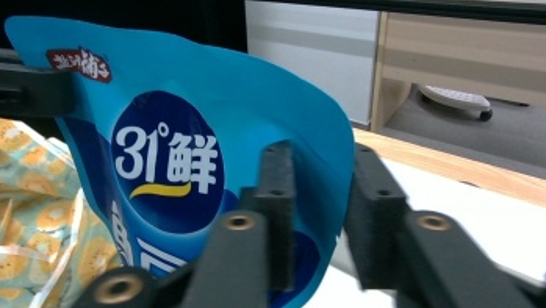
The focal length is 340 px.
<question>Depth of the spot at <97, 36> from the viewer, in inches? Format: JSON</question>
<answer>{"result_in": 6.1}</answer>
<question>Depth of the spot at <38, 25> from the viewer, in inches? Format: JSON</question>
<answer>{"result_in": 6.4}</answer>
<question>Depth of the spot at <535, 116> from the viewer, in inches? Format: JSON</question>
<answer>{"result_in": 70.3}</answer>
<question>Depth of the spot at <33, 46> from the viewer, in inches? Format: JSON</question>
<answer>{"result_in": 6.7}</answer>
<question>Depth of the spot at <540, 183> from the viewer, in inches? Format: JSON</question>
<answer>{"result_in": 17.9}</answer>
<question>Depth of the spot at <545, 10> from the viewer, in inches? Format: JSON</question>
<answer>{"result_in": 32.6}</answer>
